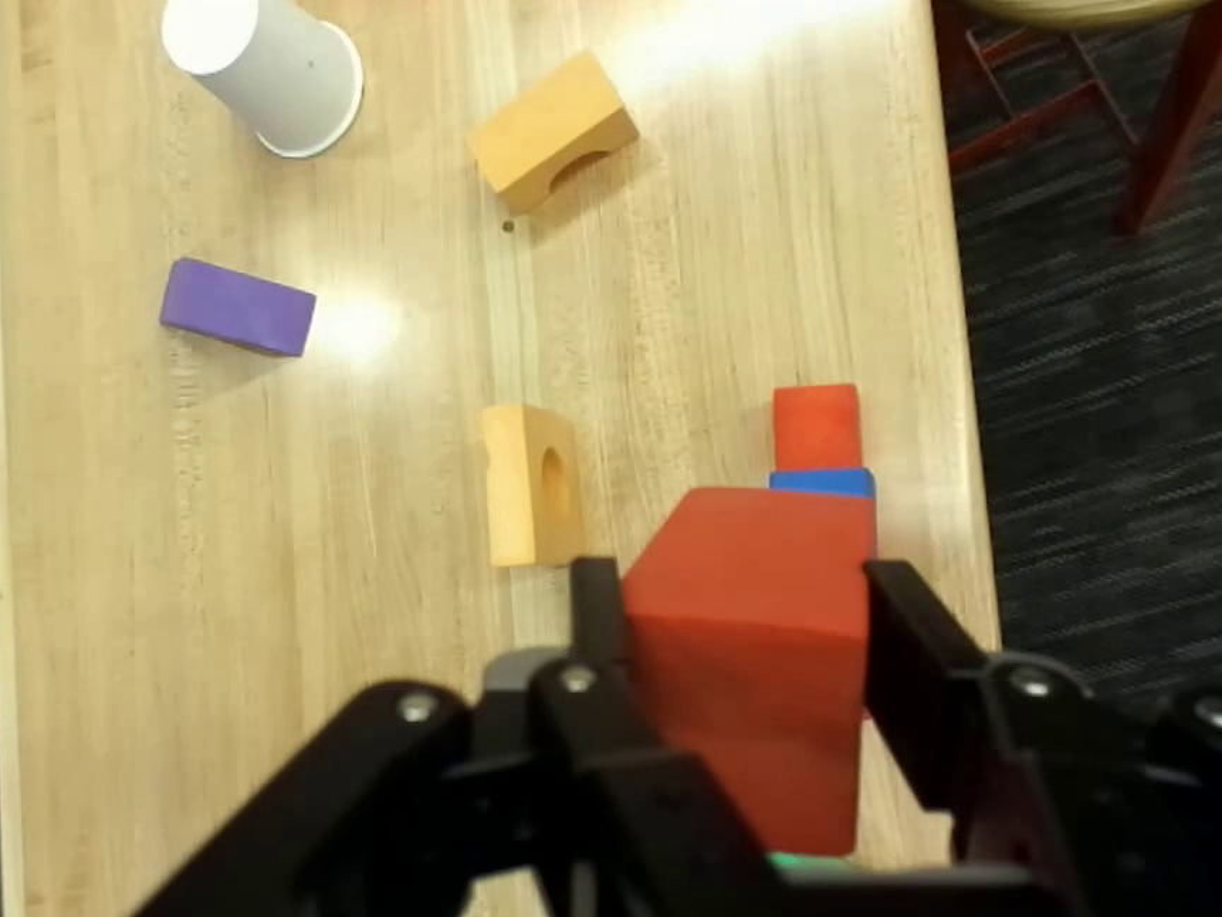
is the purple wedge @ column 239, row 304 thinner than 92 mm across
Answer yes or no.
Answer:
yes
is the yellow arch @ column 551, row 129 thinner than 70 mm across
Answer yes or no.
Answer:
yes
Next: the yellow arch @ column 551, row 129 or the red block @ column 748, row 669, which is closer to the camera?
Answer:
red block
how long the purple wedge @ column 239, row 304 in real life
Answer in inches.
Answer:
3.2
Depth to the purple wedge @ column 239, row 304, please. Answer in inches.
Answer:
22.8
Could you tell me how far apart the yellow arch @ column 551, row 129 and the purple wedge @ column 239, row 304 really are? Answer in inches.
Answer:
7.9
